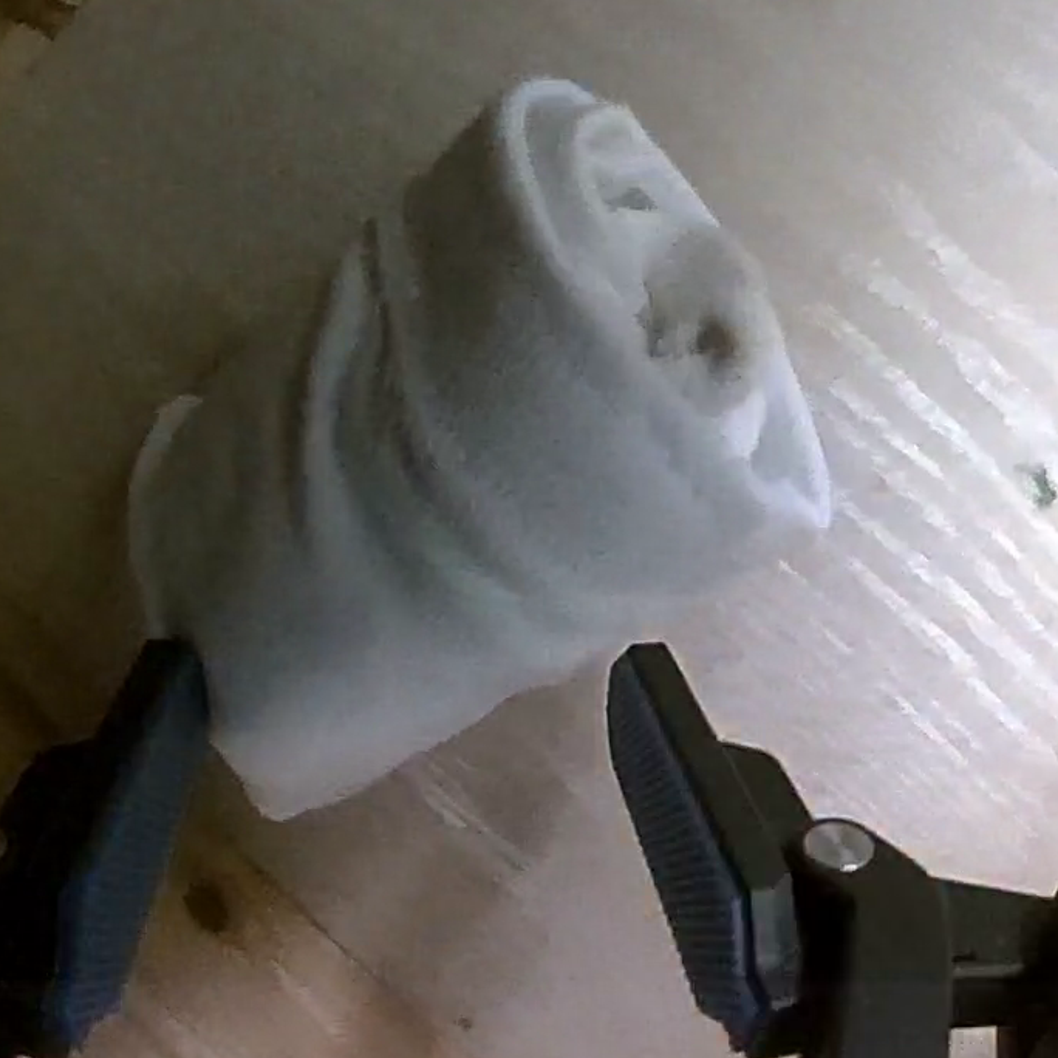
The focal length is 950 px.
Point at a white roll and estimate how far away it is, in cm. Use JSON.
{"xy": [535, 421], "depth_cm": 8.4}
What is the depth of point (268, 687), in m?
0.103
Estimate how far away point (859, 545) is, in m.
0.121
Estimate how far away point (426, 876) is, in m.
0.132
